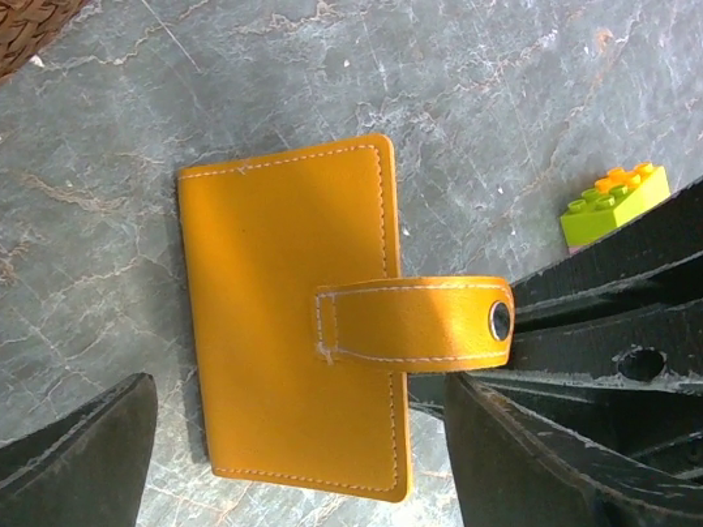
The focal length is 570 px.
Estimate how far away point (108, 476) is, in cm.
11.0
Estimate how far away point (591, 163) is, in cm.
33.9
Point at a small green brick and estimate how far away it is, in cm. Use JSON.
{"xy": [616, 201], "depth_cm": 30.5}
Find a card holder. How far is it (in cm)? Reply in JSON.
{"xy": [291, 315], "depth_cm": 17.0}
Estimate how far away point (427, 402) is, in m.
0.172
